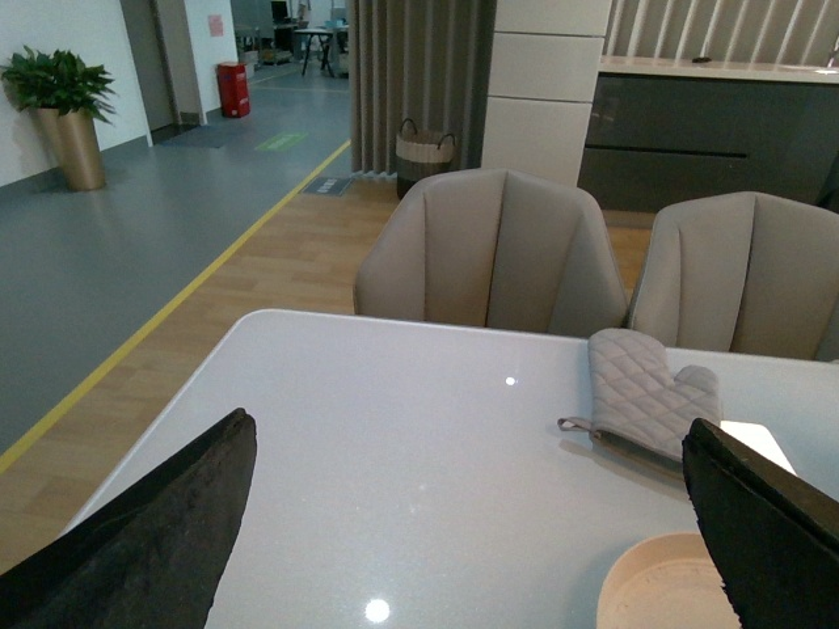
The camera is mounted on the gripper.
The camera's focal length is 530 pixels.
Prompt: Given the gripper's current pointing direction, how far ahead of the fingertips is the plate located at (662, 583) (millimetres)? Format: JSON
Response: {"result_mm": 186}

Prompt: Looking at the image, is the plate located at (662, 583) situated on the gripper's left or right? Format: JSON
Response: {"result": "right"}

